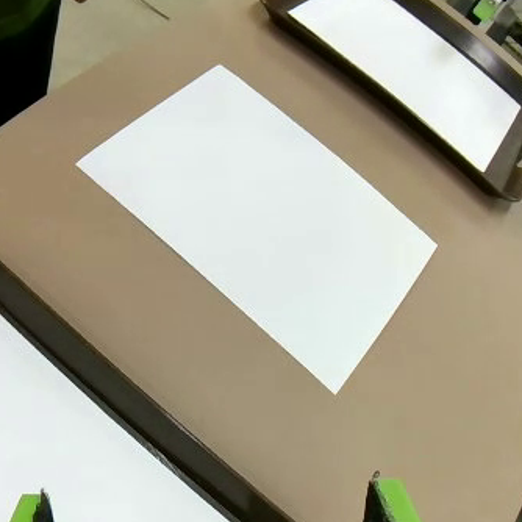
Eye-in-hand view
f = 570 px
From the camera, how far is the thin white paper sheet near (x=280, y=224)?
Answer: 50.0 cm
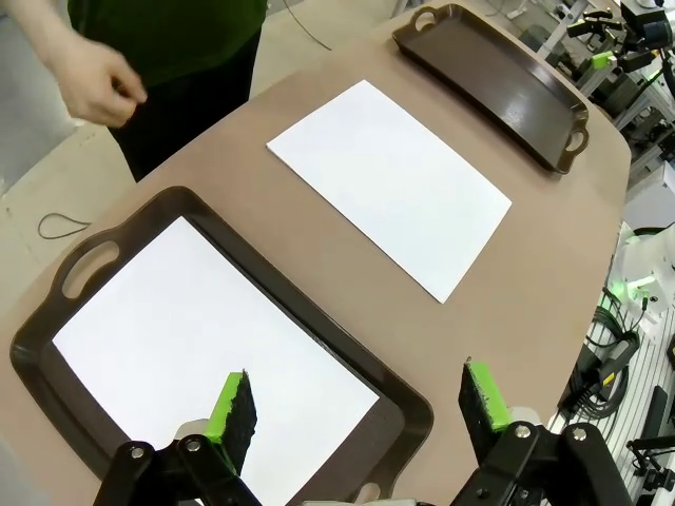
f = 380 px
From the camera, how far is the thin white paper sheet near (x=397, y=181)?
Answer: 49.8 cm
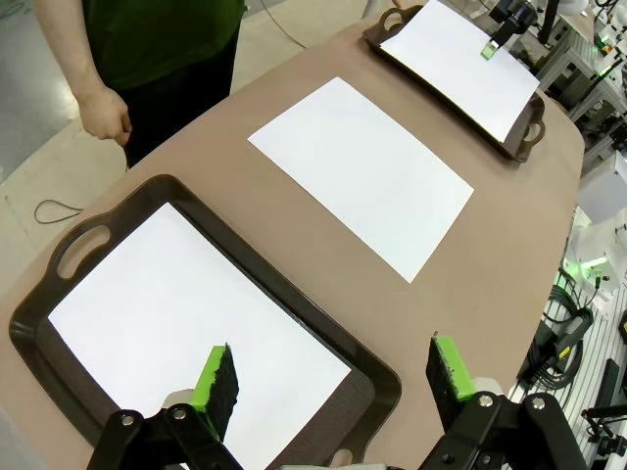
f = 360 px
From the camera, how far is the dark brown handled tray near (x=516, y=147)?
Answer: 60.3 cm
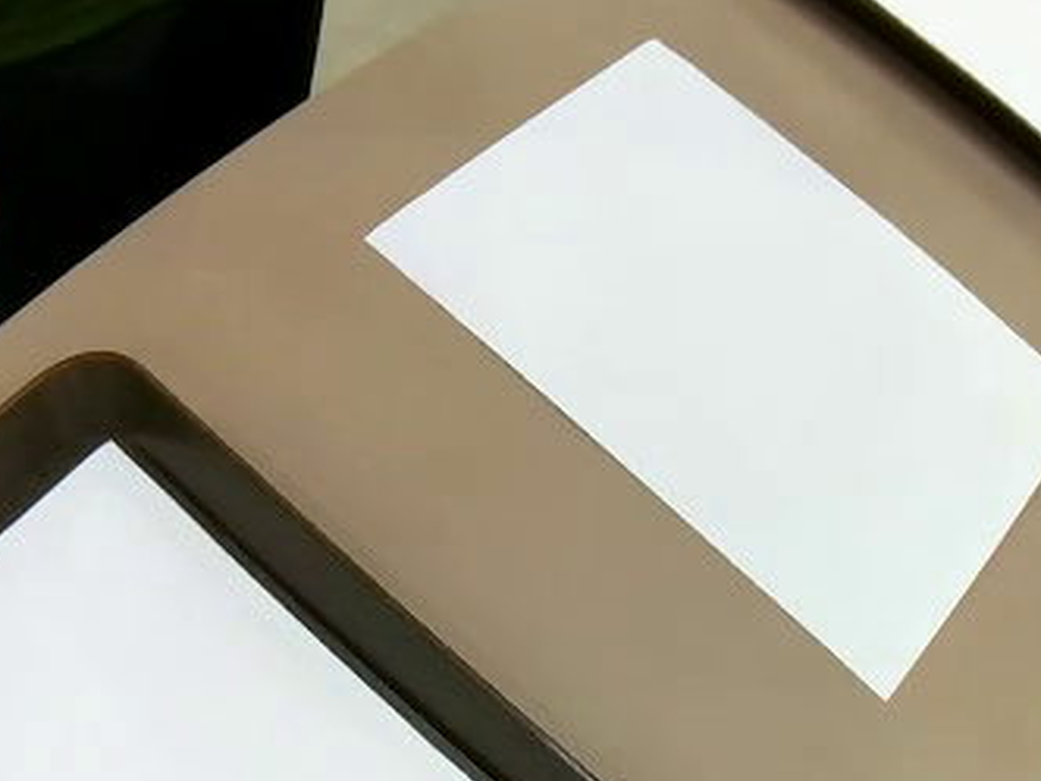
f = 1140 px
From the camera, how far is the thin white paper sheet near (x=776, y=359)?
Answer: 50.0 cm
